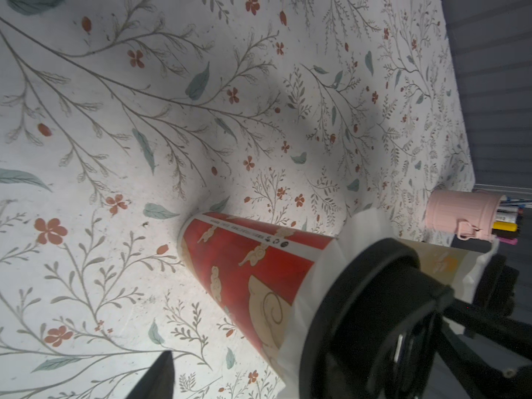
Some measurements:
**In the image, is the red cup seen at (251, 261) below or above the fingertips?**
above

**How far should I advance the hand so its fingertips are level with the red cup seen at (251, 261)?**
approx. 6 cm

